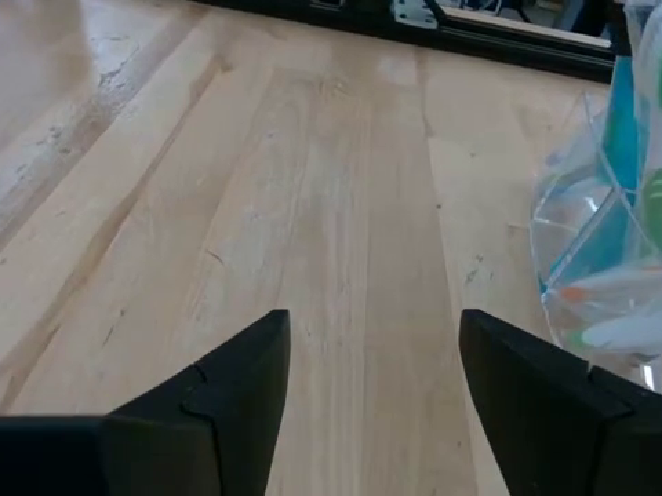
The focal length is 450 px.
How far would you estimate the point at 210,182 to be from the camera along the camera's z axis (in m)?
0.29

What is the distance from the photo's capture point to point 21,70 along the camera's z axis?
0.35m

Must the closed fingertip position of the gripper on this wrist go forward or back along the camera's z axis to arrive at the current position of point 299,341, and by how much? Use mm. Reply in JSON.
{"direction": "forward", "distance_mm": 104}

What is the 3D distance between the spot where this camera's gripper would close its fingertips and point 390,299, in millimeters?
134

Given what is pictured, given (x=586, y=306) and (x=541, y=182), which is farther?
(x=541, y=182)

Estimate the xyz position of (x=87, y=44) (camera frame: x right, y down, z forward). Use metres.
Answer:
(-0.217, -0.182, 0.396)

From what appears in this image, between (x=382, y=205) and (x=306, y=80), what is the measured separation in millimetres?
181

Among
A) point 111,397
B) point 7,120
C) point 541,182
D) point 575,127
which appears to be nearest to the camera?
point 111,397

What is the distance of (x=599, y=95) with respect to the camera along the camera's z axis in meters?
0.50

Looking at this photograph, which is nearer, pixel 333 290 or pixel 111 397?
pixel 111 397

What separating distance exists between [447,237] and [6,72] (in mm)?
354

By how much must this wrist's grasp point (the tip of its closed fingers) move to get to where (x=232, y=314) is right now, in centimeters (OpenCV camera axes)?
(-5.9, 1.3, 10.9)

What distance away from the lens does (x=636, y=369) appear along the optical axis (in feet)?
0.76

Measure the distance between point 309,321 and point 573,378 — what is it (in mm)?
161

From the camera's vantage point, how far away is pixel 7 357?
0.18 m

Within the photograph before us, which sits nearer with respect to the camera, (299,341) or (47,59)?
(299,341)

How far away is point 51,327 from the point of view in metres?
0.20

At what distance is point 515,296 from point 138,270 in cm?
20.8

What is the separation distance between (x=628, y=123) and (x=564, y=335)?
0.11 meters

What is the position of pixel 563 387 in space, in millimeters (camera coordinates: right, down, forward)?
(35, 21, 66)

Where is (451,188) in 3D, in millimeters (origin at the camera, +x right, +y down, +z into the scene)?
(88, -44, 326)

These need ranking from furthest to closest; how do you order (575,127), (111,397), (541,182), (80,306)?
(575,127) → (541,182) → (80,306) → (111,397)

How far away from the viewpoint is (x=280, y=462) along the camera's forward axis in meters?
0.17

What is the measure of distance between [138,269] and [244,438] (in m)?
0.18

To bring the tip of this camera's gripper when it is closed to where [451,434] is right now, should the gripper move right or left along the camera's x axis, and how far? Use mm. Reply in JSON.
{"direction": "right", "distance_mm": 41}

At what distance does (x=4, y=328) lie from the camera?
0.634 feet

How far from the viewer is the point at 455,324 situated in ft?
0.77
